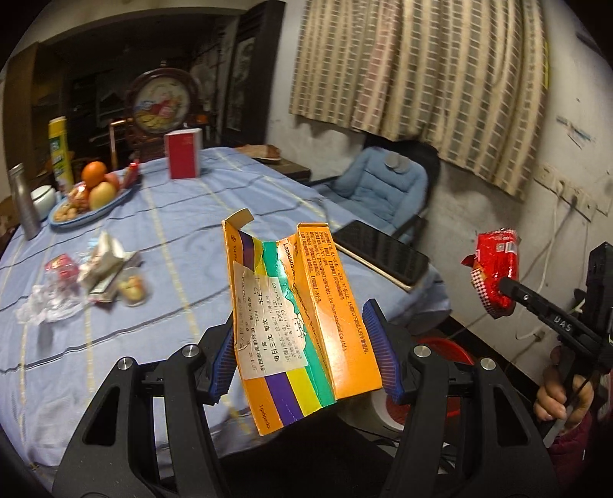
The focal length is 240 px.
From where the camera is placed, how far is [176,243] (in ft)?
1.22

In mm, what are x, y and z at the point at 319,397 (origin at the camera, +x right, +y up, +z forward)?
(5, -64, 84)

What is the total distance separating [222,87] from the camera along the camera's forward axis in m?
1.90

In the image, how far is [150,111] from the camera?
0.53 m

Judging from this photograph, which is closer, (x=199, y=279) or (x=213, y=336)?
(x=213, y=336)

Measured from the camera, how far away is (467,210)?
89.7cm

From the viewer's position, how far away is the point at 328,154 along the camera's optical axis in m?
1.46

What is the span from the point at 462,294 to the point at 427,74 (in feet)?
3.53

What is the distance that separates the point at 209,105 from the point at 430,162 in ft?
8.16

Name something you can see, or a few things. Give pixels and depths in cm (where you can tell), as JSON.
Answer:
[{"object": "table", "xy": [184, 215], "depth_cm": 45.1}, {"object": "dark phone", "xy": [383, 251], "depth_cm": 37.3}, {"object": "steel bottle", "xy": [23, 199]}, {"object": "fruit plate", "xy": [88, 203]}, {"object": "red box", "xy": [183, 153], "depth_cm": 57.7}, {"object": "yellow canister", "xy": [60, 153]}]

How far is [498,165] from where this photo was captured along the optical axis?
634mm

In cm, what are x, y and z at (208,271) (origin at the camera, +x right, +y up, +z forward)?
(-14.6, -3.9, 32.5)

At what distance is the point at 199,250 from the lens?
1.190ft

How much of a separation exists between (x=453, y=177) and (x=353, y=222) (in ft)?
2.62

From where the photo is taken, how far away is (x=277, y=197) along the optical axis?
543mm

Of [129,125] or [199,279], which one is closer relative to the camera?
[199,279]

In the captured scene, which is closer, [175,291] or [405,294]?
[175,291]

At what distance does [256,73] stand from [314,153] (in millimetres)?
880
